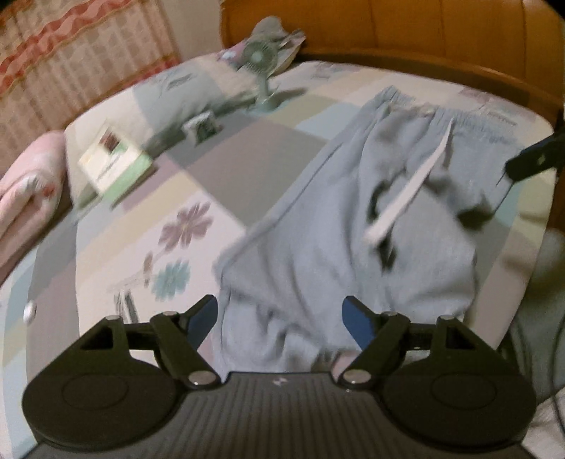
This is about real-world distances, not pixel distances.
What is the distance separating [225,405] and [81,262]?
611mm

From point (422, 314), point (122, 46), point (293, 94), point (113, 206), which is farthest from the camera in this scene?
point (122, 46)

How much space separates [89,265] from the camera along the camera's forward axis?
0.45 meters

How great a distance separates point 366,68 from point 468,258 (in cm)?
84.1

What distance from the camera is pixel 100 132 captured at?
1.991 feet

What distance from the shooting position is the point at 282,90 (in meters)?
0.74

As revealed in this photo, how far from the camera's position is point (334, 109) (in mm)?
564

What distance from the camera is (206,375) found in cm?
6.1

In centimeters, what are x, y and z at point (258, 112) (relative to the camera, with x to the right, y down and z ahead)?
(-5.9, -34.6, 67.2)

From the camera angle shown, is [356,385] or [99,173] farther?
[99,173]

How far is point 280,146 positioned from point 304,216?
228 mm

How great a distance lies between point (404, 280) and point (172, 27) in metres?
2.62

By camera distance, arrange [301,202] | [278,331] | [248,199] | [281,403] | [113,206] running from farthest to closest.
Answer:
[113,206] → [248,199] → [301,202] → [278,331] → [281,403]

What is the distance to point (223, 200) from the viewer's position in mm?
445

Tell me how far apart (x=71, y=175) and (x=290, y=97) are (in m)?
0.73

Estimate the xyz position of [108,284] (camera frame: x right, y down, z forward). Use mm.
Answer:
(-307, 84, 397)

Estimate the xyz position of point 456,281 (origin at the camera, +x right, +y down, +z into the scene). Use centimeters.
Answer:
(13.3, 3.3, 16.4)

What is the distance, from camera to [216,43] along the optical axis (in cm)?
180.1

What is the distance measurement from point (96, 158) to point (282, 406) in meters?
0.81

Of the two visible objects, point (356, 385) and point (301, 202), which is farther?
point (301, 202)

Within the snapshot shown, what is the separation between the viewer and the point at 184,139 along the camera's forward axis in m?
0.70

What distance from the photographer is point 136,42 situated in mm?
1519

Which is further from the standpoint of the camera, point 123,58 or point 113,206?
point 123,58
